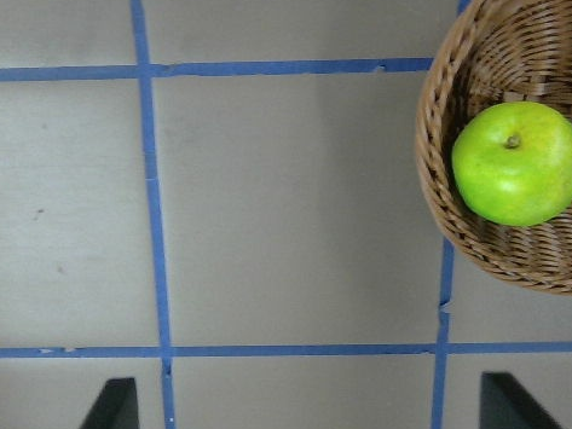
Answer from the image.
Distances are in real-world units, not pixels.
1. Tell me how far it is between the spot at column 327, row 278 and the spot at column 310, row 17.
20.8 cm
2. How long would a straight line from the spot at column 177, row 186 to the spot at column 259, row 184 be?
6.5 cm
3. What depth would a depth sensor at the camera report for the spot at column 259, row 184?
44.4 cm
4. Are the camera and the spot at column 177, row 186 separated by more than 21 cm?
yes
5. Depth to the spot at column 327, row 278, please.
47.2 cm
